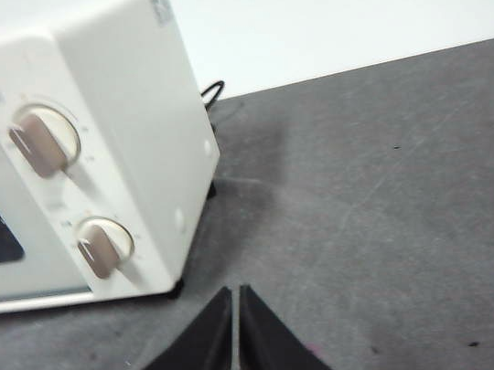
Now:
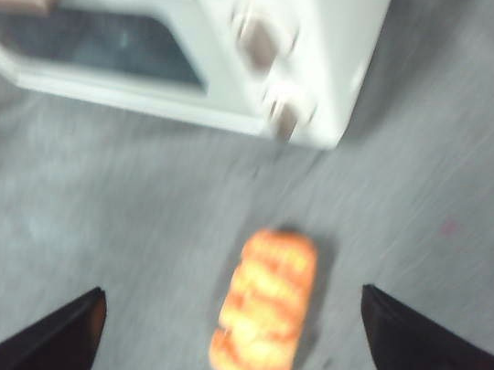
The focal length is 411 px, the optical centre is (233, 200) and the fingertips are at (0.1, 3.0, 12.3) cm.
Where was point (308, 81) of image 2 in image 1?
[108, 195]
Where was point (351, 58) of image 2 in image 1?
[167, 195]
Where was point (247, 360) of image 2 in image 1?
out of view
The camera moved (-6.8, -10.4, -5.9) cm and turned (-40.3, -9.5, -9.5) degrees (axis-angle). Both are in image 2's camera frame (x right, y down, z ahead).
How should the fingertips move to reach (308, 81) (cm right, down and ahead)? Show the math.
In image 1: (108, 195)
Lens distortion: small
Corrected for the turn = (108, 195) rotated by (40.3, 9.5, 9.5) degrees = (186, -173)
Shift in y = -173 − 81 = -254 px
Pixels from centre = -173 − 200 = -373 px
Depth = (focal length × move down − pixels from centre × move ahead) ÷ shift = (411 × (-10.4) − (-373) × (-5.9)) ÷ (-254) = (-4274.4 − 2200.7) ÷ (-254) = -6475.1 ÷ (-254) = 25.5 cm
Right of the camera = (x − centre x) × depth ÷ focal length = (308 − 233) × 25.5 ÷ 411 = 4.7 cm
Down from the camera = (y − centre y) × depth ÷ focal length = (81 − 200) × 25.5 ÷ 411 = -7.4 cm
Offset = (right, down, depth) − fingertips = (4.7, -7.4, 25.5) − (0.1, 3.0, 12.3) = (4.6, -10.4, 13.2) cm
Would the fingertips close on that exact spot? no
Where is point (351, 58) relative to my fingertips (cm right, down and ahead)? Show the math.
In image 1: (167, 195)
Lens distortion: small
Corrected for the turn = (167, 195) rotated by (40.3, 9.5, 9.5) degrees = (261, -163)
Shift in y = -163 − 58 = -221 px
Pixels from centre = -163 − 200 = -363 px
Depth = (focal length × move down − pixels from centre × move ahead) ÷ shift = (411 × (-10.4) − (-363) × (-5.9)) ÷ (-221) = (-4274.4 − 2141.7) ÷ (-221) = -6416.1 ÷ (-221) = 29.0 cm
Right of the camera = (x − centre x) × depth ÷ focal length = (351 − 233) × 29.0 ÷ 411 = 8.3 cm
Down from the camera = (y − centre y) × depth ÷ focal length = (58 − 200) × 29.0 ÷ 411 = -10.0 cm
Offset = (right, down, depth) − fingertips = (8.3, -10.0, 29.0) − (0.1, 3.0, 12.3) = (8.2, -13.0, 16.7) cm
Would the fingertips close on that exact spot? no
